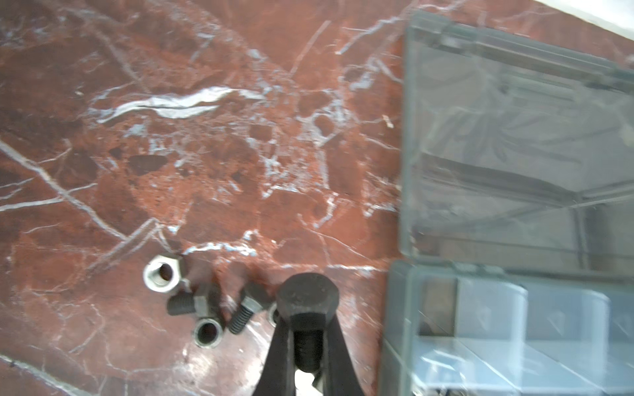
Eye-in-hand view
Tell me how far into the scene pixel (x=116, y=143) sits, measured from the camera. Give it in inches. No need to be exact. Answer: about 7 inches
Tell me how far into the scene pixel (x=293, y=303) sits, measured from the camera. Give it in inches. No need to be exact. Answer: about 3 inches
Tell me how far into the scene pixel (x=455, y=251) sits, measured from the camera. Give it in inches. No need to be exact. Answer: about 8 inches
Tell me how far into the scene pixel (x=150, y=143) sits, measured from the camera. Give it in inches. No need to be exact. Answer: about 7 inches
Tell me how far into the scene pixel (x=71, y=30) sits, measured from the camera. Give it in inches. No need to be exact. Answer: about 7 inches
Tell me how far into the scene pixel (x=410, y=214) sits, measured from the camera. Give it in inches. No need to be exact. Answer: about 8 inches
